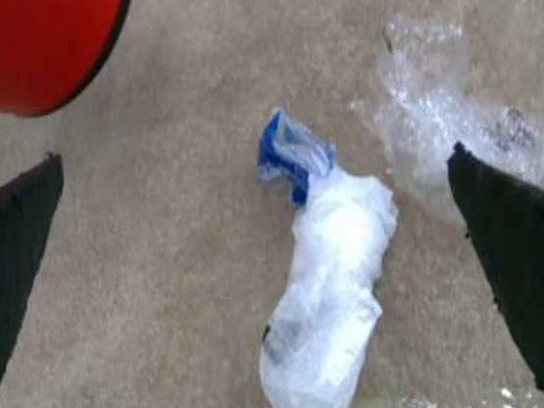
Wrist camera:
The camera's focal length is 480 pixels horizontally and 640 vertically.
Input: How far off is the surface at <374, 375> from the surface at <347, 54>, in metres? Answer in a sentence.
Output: The segment joining the surface at <347, 54> and the surface at <374, 375> has a length of 0.216m.
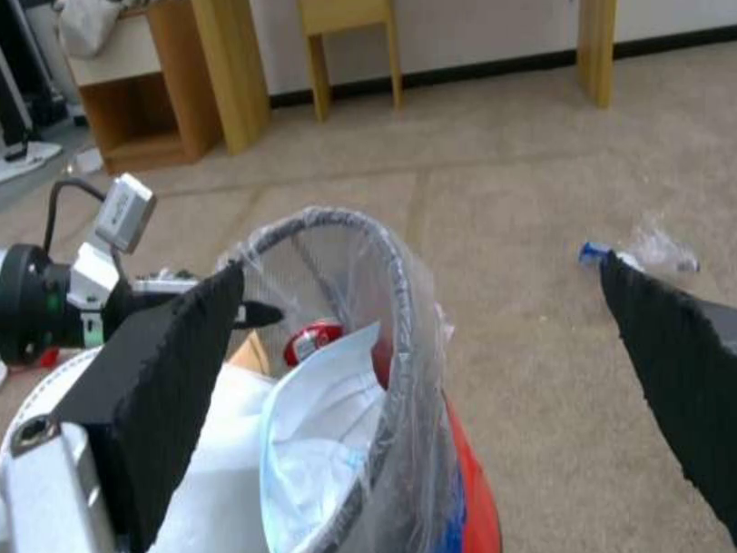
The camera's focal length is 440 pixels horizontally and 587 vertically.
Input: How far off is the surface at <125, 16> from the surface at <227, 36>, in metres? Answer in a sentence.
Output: The segment joining the surface at <227, 36> and the surface at <125, 16> has a length of 0.331m.
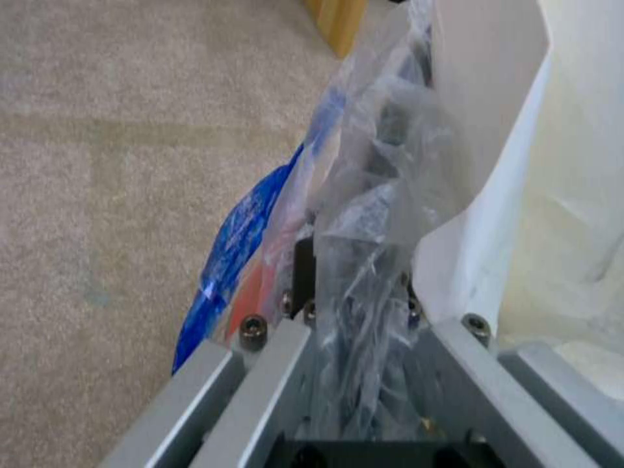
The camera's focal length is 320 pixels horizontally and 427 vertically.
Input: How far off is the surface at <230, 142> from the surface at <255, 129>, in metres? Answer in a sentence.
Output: The segment joining the surface at <255, 129> and the surface at <230, 142> has a length of 0.064m.
